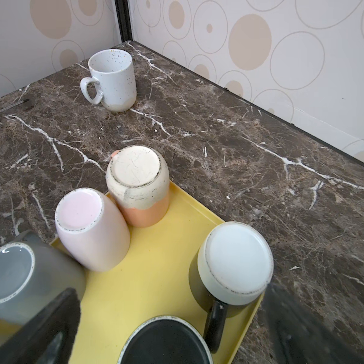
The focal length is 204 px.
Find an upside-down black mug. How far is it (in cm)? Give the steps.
Position in the image: (165, 342)
Opposite edges: (127, 339), (203, 339)
Size in pixels = 203 - 127 = 76 px
True size ≈ 6.4 cm
Depth = focal length · true size / size in pixels = 204 · 6.4 / 76 = 17.2 cm
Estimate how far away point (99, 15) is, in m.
0.632
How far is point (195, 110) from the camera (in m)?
0.487
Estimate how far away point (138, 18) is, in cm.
65.3
